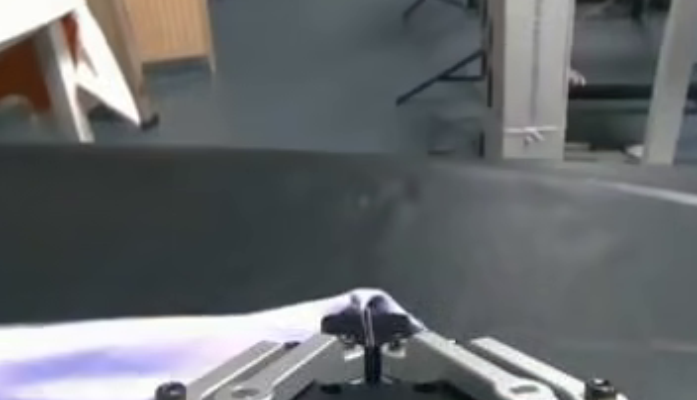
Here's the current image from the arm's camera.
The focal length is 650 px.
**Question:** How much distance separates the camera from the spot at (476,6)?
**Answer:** 3200 millimeters

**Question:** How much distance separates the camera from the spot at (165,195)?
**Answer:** 475 millimeters

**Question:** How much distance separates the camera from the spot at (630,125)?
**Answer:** 2249 millimeters

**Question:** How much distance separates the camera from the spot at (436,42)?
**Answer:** 2879 millimeters

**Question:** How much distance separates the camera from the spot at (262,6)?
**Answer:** 3494 millimeters

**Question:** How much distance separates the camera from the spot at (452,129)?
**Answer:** 2194 millimeters

